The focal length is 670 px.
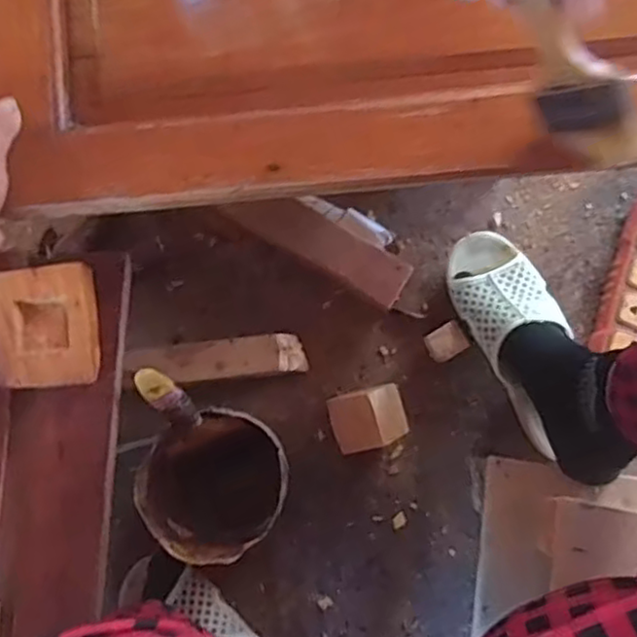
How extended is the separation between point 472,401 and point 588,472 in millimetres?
128

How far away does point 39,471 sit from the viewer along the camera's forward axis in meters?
0.475

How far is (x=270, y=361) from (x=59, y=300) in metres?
0.214

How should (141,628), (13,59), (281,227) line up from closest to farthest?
(141,628) < (13,59) < (281,227)

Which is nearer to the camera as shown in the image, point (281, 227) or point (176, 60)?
point (176, 60)

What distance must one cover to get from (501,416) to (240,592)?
0.296 meters

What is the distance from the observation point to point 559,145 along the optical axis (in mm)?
439

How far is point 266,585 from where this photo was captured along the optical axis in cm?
63.4

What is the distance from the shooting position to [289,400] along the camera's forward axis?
2.151 ft

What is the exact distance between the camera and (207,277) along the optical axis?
675mm

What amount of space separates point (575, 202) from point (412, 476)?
0.329 m

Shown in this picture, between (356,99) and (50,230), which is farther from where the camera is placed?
(50,230)

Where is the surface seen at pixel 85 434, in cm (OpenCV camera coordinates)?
(-16.6, 8.1, 48.1)

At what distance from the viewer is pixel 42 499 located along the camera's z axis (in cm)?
47.2

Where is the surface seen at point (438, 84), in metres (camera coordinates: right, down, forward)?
(0.085, -0.167, 0.465)

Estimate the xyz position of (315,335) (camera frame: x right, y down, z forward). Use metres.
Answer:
(-0.003, 0.015, 0.678)

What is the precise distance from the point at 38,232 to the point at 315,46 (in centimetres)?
35.6

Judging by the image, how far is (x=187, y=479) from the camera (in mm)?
616

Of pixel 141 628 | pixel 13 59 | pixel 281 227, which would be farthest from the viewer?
pixel 281 227

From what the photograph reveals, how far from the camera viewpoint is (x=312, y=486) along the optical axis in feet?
2.133

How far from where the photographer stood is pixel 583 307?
678 millimetres

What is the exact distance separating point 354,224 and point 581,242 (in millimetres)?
236
